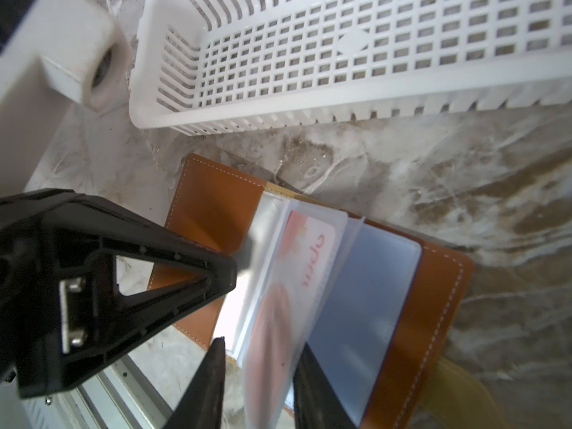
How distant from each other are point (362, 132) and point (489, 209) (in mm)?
63

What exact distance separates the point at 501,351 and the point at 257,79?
0.177m

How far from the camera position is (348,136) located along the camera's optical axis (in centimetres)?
13.6

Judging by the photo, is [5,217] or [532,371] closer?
[5,217]

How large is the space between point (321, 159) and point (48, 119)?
0.127 metres

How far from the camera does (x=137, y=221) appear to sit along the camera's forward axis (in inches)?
4.22

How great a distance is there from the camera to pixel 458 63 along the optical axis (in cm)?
11.8

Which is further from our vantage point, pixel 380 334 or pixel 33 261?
pixel 380 334

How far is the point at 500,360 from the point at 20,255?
172 millimetres

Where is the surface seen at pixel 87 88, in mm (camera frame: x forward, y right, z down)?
(77, -70, -42)

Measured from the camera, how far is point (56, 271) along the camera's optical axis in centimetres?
7.4

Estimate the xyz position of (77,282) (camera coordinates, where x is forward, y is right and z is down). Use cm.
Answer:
(8.1, -7.8, 2.4)

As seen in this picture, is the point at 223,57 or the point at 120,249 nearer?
the point at 120,249

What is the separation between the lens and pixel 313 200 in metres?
0.137

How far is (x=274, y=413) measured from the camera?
0.086 metres

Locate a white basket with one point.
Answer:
[328, 108]

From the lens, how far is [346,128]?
0.450ft

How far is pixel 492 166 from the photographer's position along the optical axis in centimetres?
11.3
